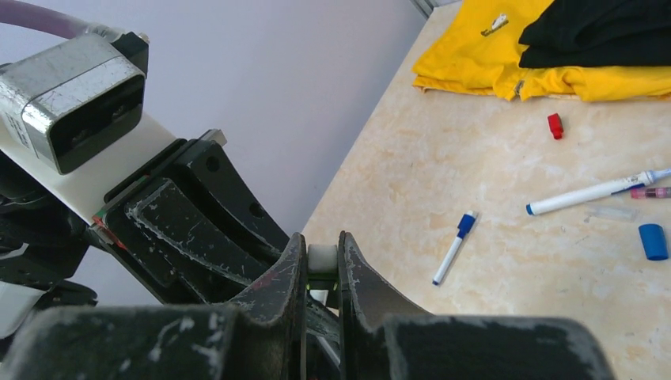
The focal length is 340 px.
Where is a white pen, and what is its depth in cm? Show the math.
Location: (469, 217)
Endpoints: (435, 285), (472, 211)
Span in pixels = sqrt((472 - 435)^2 + (285 - 211)^2) = 83 px
Real span ≈ 11.0 cm
Depth = focal length * real span / span in pixels = 340 * 11.0 / 83 = 45.1 cm
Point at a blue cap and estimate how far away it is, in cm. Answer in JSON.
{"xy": [650, 231], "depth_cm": 30.9}
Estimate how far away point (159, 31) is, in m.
0.608
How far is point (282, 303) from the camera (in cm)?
7.5
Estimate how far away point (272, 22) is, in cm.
69.1
